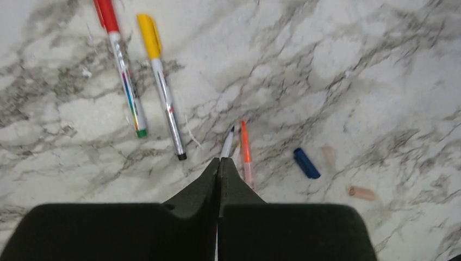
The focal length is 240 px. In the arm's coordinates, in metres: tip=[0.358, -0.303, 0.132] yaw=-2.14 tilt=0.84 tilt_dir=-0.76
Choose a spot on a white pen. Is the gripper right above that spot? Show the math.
White pen: at (228, 142)
Spot straight below the gripper: (204, 145)
Gap right in the image ≈ 0.024 m
Gap up in the image ≈ 0.003 m
Image right, in the arm's axes = (cos(yaw), sin(yaw)) = (cos(-2.14), sin(-2.14)) = (-0.539, -0.842)
Image up, in the arm's axes = (-sin(yaw), cos(yaw)) = (0.842, -0.539)
Move = gap right × image right + gap up × image up = 0.024 × (-0.539, -0.842) + 0.003 × (0.842, -0.539) = (-0.010, -0.022) m
Target = tip + move = (0.358, -0.303) + (-0.010, -0.022) = (0.348, -0.325) m
Distance to move = √((-0.010)² + (-0.022)²) = 0.024 m
Lined up (within 0.02 m)? 0.024 ≥ 0.02, so no
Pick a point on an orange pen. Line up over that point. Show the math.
Orange pen: at (245, 144)
Spot straight below the gripper: (204, 145)
Gap right in the image ≈ 0.044 m
Gap up in the image ≈ 0.001 m
Image right, in the arm's axes = (cos(yaw), sin(yaw)) = (cos(-2.14), sin(-2.14)) = (-0.539, -0.842)
Image up, in the arm's axes = (-sin(yaw), cos(yaw)) = (0.842, -0.539)
Move = gap right × image right + gap up × image up = 0.044 × (-0.539, -0.842) + 0.001 × (0.842, -0.539) = (-0.023, -0.038) m
Target = tip + move = (0.358, -0.303) + (-0.023, -0.038) = (0.335, -0.341) m
Distance to move = √((-0.023)² + (-0.038)²) = 0.044 m
Lined up already (within 0.02 m)? 0.044 ≥ 0.02, so no
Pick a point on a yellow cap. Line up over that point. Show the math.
Yellow cap: at (146, 22)
Spot straight below the gripper: (204, 145)
Gap right in the image ≈ -0.054 m
Gap up in the image ≈ 0.118 m
Image right, in the arm's axes = (cos(yaw), sin(yaw)) = (cos(-2.14), sin(-2.14)) = (-0.539, -0.842)
Image up, in the arm's axes = (-sin(yaw), cos(yaw)) = (0.842, -0.539)
Move = gap right × image right + gap up × image up = -0.054 × (-0.539, -0.842) + 0.118 × (0.842, -0.539) = (0.128, -0.018) m
Target = tip + move = (0.358, -0.303) + (0.128, -0.018) = (0.486, -0.321) m
Distance to move = √(0.128² + (-0.018)²) = 0.129 m
Lined up already (within 0.02 m)? 0.129 ≥ 0.02, so no
